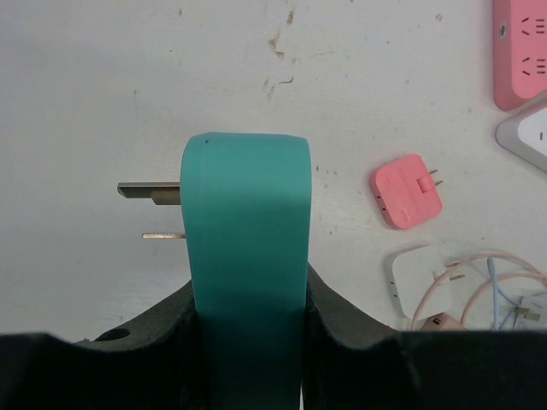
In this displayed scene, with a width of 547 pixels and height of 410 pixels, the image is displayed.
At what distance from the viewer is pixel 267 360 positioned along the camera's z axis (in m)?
0.10

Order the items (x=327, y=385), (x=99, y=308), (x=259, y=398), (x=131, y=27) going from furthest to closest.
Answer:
(x=131, y=27), (x=99, y=308), (x=259, y=398), (x=327, y=385)

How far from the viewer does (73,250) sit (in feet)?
0.94

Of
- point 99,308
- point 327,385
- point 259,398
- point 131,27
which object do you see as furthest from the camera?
point 131,27

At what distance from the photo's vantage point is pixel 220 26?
320 mm

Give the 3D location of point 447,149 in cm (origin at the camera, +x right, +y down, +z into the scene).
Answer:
(17.4, -6.0, 34.3)

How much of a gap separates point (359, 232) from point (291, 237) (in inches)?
9.78

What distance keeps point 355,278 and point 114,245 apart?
0.732 feet

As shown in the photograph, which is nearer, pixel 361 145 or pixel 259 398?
pixel 259 398

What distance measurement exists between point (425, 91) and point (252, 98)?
18.0 centimetres

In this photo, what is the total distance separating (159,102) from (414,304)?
30.3cm

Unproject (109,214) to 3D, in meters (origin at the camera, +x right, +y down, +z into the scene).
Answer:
(-0.150, 0.006, 0.293)

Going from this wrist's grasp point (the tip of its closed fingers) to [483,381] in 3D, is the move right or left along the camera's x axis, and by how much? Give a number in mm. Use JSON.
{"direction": "right", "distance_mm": 27}

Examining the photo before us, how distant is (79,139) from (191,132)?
99mm

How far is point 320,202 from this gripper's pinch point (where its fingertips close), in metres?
0.18

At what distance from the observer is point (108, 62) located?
11.92 inches

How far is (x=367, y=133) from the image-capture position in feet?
1.09

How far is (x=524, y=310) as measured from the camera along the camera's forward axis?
0.34 m

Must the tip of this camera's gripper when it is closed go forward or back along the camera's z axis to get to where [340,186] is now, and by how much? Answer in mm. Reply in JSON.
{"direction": "forward", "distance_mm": 176}

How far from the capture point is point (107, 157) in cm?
29.7

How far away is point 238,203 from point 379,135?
0.935 feet

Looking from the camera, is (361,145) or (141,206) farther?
(361,145)

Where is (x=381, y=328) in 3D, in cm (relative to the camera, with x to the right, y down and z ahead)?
(2.3, 2.7, 7.4)

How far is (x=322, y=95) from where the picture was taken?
329 millimetres

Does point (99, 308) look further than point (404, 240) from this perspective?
No

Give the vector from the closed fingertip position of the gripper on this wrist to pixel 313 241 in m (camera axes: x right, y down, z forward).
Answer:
(0.041, 0.007, 0.168)

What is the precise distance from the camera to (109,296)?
0.29 m
